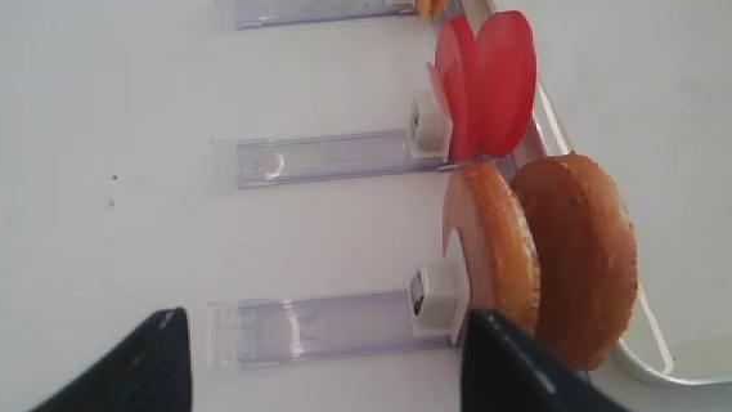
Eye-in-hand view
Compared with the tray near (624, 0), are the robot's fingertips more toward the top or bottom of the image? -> bottom
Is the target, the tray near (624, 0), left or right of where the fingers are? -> right
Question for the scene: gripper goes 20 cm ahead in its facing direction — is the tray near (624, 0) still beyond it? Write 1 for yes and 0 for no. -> 1
